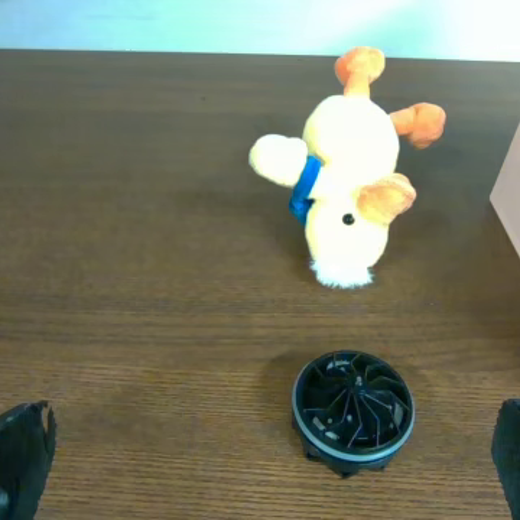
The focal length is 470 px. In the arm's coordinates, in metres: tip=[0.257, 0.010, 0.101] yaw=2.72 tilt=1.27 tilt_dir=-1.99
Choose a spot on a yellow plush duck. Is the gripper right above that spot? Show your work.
Yellow plush duck: at (353, 194)
Where the gripper would land: below the image
Gap right in the image ≈ 0.043 m
Gap up in the image ≈ 0.171 m
Image right, in the arm's axes = (cos(yaw), sin(yaw)) = (cos(2.72), sin(2.72)) = (-0.912, 0.409)
Image up, in the arm's axes = (-sin(yaw), cos(yaw)) = (-0.409, -0.912)
Move = gap right × image right + gap up × image up = 0.043 × (-0.912, 0.409) + 0.171 × (-0.409, -0.912) = (-0.109, -0.138) m
New position = tip + move = (0.257, 0.010) + (-0.109, -0.138) = (0.148, -0.128) m
Length of the move = √((-0.109)² + (-0.138)²) = 0.176 m
Lined up (within 0.02 m)? 0.176 ≥ 0.02, so no
